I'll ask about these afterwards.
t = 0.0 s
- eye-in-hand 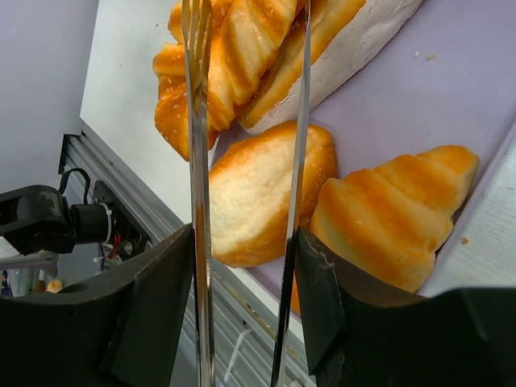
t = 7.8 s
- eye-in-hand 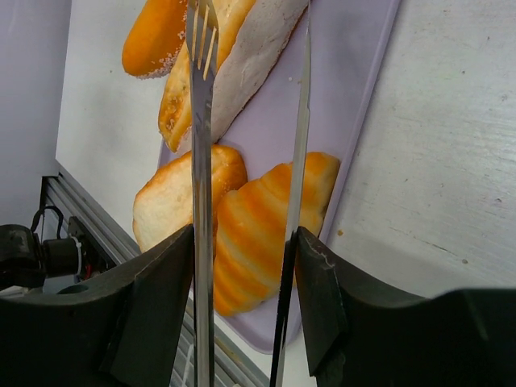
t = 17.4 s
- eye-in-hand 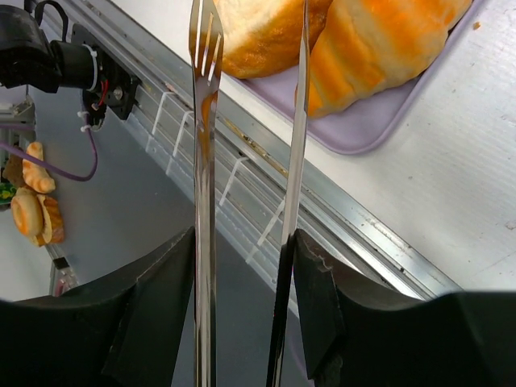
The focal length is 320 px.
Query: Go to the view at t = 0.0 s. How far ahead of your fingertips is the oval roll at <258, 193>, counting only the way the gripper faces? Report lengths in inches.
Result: Estimated 2.4 inches.
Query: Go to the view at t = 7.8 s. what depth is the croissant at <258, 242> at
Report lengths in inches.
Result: Maybe 7.9 inches.
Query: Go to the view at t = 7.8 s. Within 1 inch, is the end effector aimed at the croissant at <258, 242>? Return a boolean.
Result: false
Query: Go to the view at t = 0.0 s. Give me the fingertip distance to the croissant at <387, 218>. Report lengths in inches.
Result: roughly 3.1 inches
